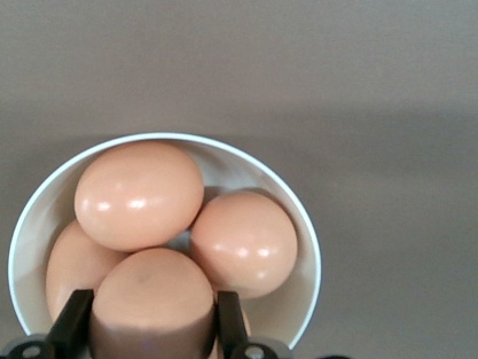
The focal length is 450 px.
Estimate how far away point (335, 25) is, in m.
0.19
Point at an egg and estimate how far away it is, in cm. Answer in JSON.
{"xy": [243, 233], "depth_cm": 16.4}
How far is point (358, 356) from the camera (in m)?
0.23
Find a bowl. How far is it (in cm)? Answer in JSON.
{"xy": [281, 313], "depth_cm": 18.2}
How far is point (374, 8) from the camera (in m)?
0.18
